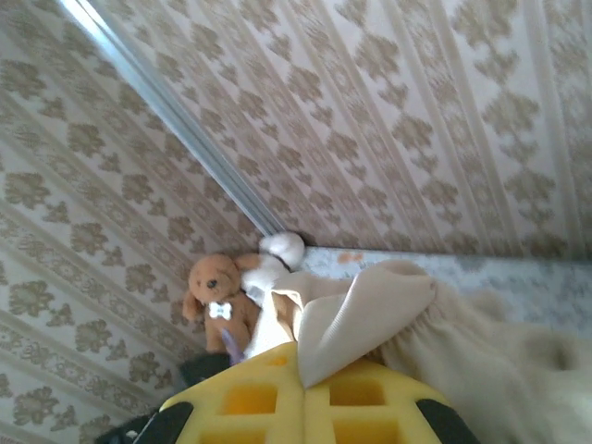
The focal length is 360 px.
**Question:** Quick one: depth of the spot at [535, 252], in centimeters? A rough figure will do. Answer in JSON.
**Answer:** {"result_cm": 64}

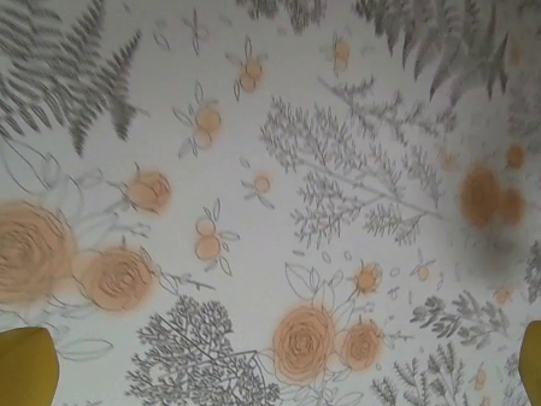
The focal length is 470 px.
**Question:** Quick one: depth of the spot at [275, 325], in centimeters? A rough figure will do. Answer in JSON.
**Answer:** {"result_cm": 25}

